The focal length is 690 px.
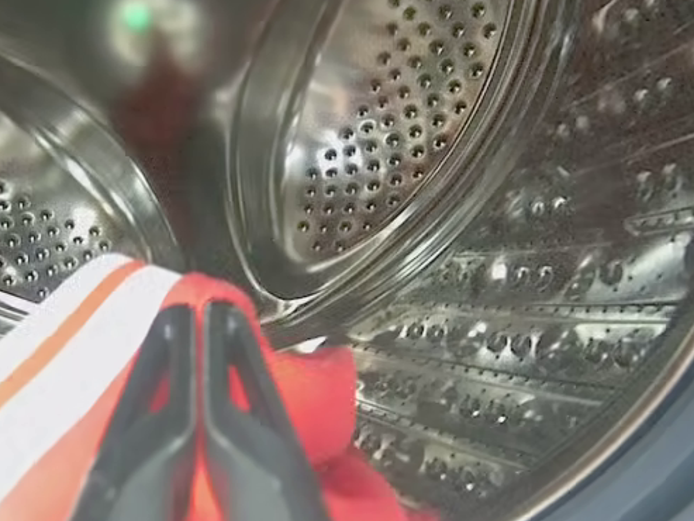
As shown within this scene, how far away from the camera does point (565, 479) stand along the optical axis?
0.907 feet

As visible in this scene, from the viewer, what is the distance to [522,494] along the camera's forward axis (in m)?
0.29

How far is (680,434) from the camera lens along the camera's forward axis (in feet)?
0.80

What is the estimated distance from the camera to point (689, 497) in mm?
231

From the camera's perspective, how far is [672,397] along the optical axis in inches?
9.93

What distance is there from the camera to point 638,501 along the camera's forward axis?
0.25 m
